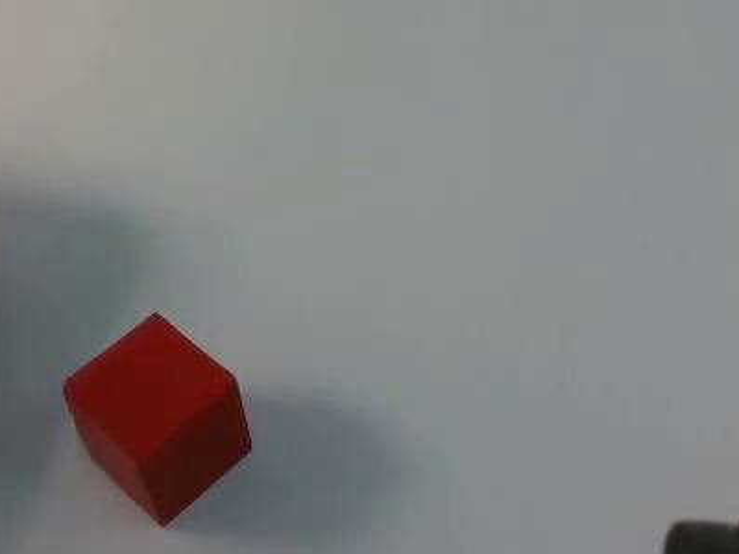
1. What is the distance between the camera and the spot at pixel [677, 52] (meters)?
0.607 m
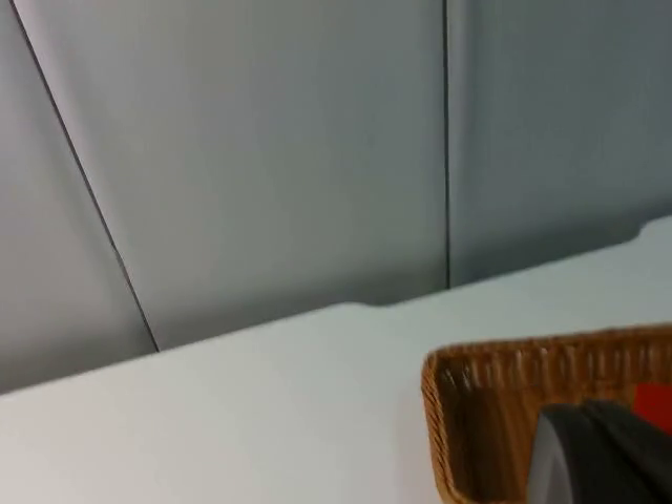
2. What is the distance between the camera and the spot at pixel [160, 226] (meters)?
0.710 m
